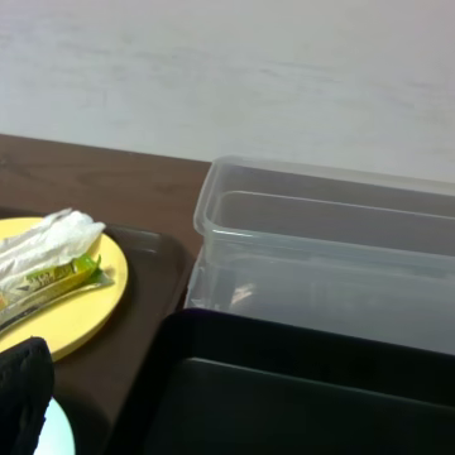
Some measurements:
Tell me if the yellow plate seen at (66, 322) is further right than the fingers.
No.

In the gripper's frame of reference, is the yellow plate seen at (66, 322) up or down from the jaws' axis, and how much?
0.125 metres down.

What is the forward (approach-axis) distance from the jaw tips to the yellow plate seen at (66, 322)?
0.179 metres.

